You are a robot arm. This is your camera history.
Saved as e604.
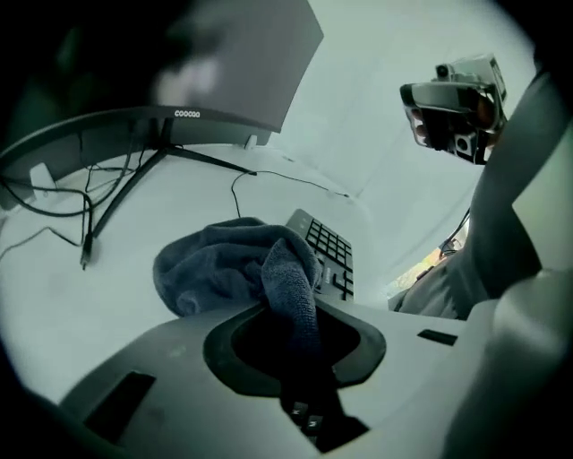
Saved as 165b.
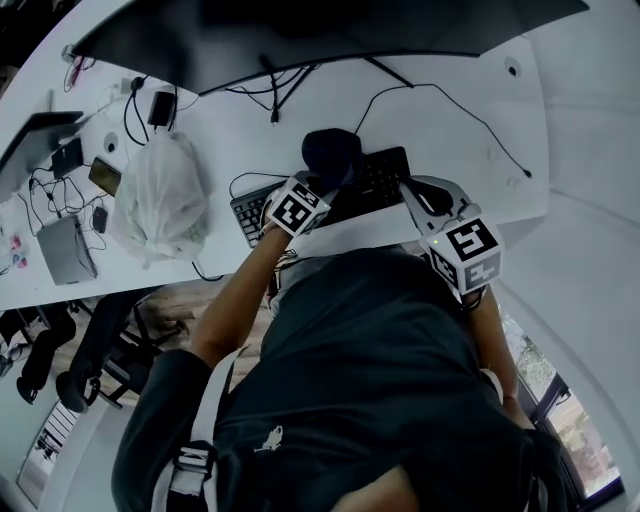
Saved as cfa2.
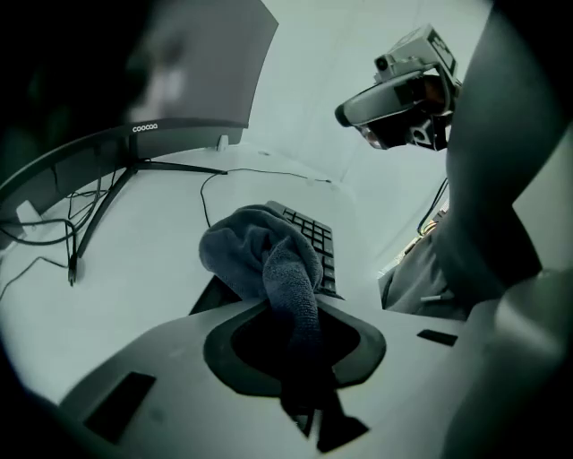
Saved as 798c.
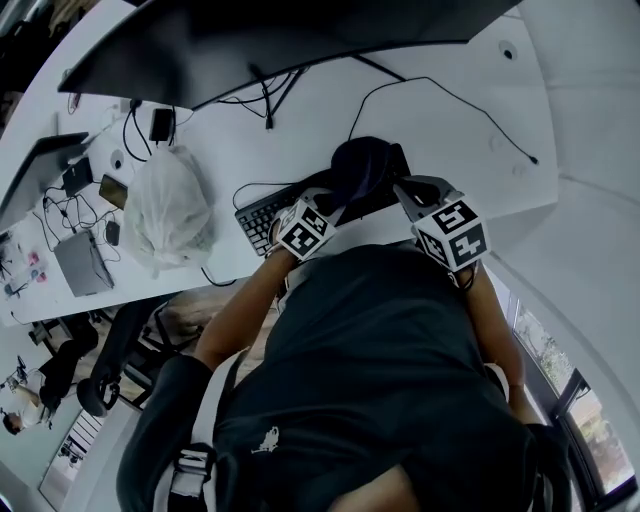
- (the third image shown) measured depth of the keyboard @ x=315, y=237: 0.21 m.
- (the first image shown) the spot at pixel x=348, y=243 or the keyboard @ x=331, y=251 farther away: The spot at pixel x=348, y=243.
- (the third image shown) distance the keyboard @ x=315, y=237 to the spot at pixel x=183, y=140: 0.43 m.
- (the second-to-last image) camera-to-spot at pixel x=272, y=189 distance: 0.33 m.
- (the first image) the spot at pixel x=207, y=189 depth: 0.21 m.
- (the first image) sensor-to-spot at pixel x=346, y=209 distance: 0.46 m.
